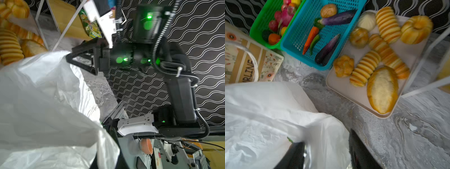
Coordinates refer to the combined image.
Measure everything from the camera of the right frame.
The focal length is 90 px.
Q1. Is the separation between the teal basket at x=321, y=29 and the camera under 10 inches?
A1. No

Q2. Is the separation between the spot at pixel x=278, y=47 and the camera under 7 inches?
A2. No

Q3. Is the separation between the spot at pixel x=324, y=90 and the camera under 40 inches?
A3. Yes

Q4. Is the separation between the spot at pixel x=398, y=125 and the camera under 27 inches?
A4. Yes

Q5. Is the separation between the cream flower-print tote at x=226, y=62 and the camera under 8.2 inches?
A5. No

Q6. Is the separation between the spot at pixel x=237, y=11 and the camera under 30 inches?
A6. Yes

